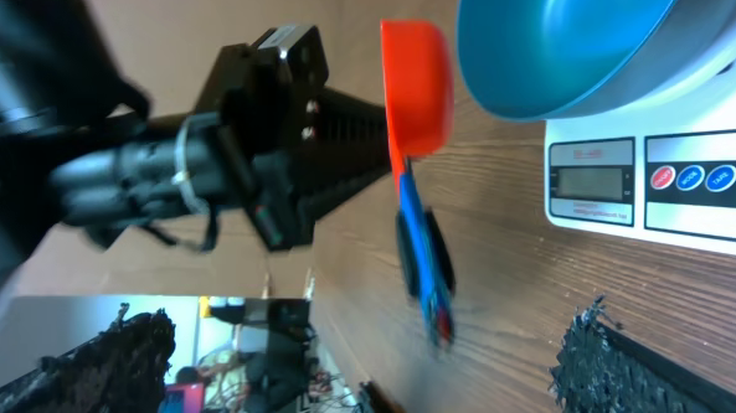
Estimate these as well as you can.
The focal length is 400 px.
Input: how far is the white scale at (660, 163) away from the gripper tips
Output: 8.7 inches
